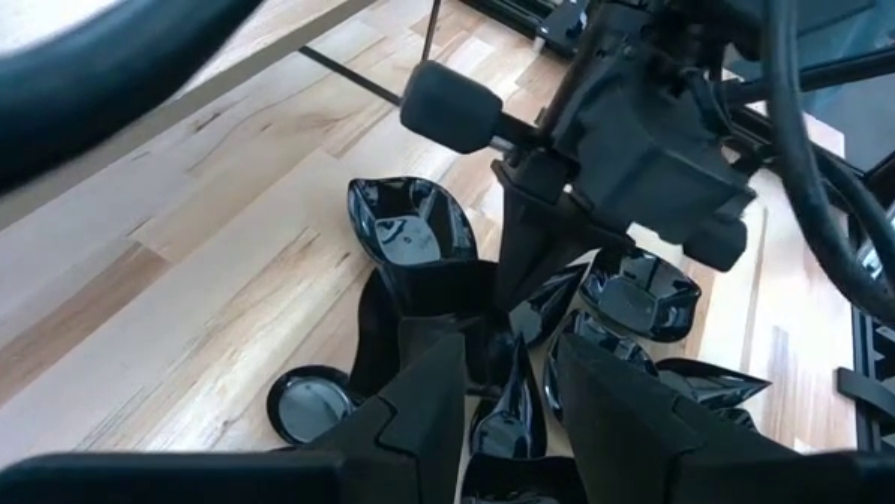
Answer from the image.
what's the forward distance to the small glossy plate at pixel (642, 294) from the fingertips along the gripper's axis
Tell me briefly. 253 mm more.
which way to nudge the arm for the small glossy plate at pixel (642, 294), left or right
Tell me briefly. That's right.
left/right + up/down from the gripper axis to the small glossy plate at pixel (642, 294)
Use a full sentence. It's 122 mm right and 88 mm down in the gripper's frame.
